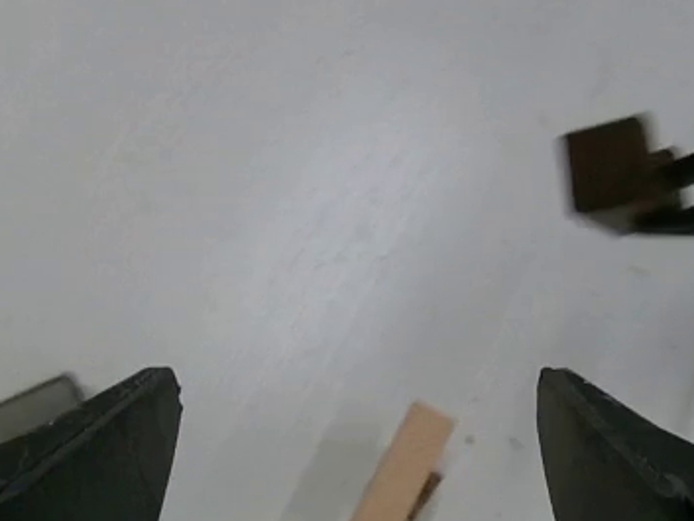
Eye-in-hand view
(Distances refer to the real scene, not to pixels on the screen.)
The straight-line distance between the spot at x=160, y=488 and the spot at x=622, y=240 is 42.1 centimeters.
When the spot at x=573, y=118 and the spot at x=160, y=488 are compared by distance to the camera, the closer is the spot at x=160, y=488.
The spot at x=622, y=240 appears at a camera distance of 49.9 centimeters.
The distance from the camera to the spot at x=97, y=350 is 47.8 centimeters.
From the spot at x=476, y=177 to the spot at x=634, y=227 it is 23.8 centimeters.
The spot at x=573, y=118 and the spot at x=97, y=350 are 34.6 centimeters apart.
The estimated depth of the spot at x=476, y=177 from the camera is 51.1 centimeters.
